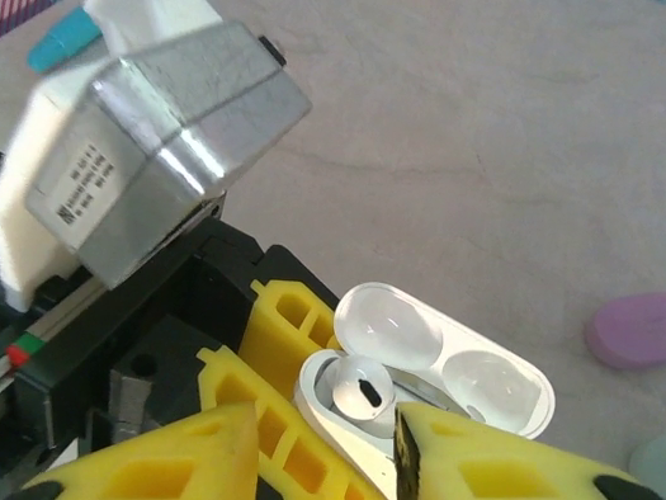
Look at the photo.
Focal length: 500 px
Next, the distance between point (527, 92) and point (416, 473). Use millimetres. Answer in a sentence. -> A straight line from point (527, 92) to point (416, 473) would be 418 millimetres long.
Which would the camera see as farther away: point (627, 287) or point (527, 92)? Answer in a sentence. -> Of the two, point (627, 287) and point (527, 92), the farther is point (527, 92).
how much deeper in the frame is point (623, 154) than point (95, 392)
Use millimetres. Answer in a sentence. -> With point (95, 392) set to zero depth, point (623, 154) sits at 269 millimetres.
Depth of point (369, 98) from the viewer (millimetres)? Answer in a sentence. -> Point (369, 98) lies at roughly 442 millimetres from the camera.
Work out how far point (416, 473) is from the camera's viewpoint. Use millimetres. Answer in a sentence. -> Point (416, 473) has a depth from the camera of 78 millimetres.
